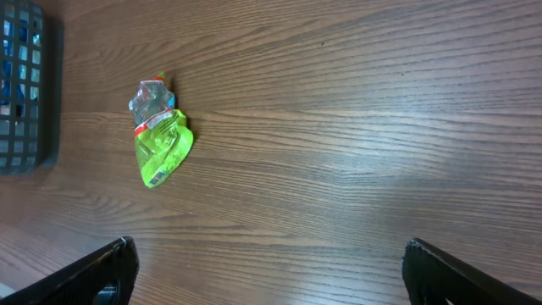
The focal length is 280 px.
(1) From the tips of the fingers, how far forward along the approach axis is the green packet at x=164, y=138 (cm)?
Solution: 30.5
